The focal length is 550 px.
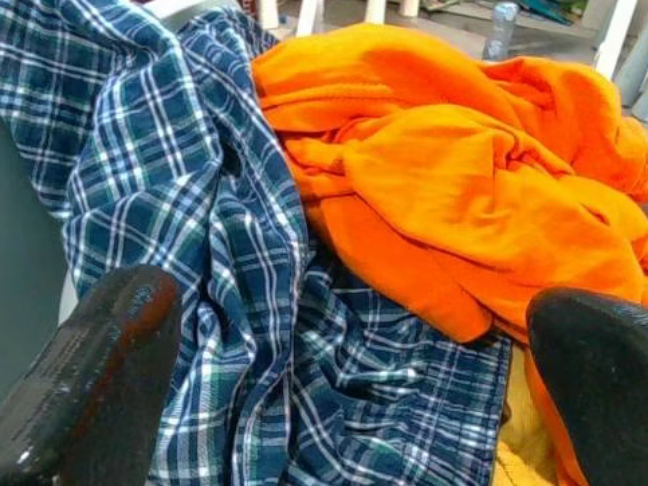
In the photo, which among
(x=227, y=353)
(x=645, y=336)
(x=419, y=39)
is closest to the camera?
(x=645, y=336)

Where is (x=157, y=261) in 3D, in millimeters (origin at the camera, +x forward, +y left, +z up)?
(187, 57, -6)

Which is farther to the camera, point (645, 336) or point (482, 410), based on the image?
point (482, 410)

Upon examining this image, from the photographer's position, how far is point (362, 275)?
21.0cm

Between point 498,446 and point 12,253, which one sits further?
point 12,253

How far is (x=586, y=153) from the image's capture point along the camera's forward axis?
23.7cm

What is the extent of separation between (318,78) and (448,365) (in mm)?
151

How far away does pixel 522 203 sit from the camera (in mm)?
191

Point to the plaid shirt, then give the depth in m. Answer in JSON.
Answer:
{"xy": [227, 320], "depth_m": 0.177}

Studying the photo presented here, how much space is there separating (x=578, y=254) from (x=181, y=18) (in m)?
0.297

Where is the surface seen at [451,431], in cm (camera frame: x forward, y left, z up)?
(18.5, -4.4, -6.5)

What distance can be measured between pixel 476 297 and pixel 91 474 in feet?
0.483

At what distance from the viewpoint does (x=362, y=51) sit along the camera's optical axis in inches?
10.39

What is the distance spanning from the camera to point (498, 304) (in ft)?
0.597

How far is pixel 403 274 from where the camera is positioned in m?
0.200

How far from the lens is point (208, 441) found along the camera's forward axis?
0.512ft

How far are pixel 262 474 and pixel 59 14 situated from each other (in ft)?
0.681

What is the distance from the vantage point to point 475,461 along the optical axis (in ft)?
0.574
